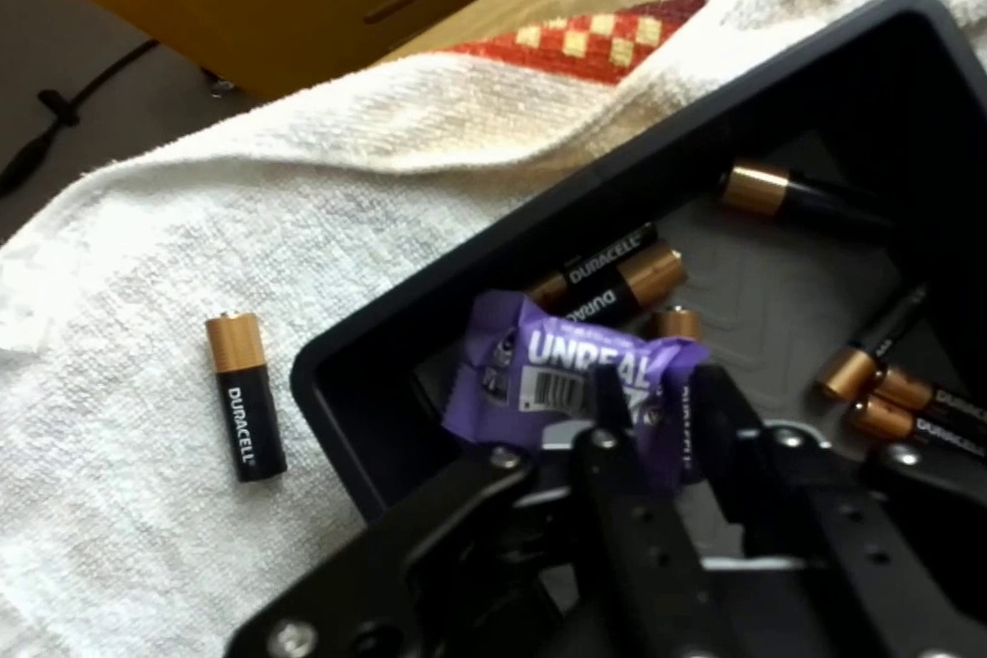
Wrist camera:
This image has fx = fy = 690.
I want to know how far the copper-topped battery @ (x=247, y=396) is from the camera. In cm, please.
About 19.5cm from the camera.
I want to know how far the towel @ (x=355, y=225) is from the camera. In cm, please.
About 20.3cm from the camera.
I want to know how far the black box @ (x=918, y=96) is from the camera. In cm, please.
About 16.0cm from the camera.
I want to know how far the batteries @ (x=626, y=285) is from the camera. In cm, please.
About 18.7cm from the camera.
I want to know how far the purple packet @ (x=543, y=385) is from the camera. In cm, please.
About 16.6cm from the camera.
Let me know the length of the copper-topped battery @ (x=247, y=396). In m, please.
Around 0.047m long.
